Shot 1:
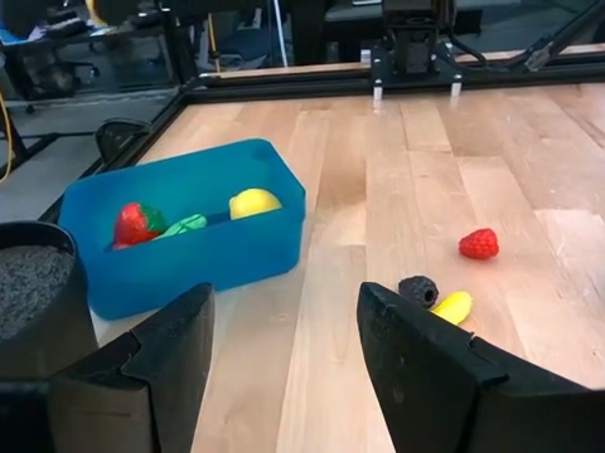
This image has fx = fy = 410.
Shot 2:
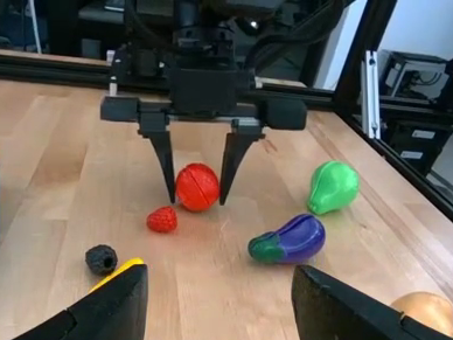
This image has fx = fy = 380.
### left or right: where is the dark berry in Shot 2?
left

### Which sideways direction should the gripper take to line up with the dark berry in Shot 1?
right

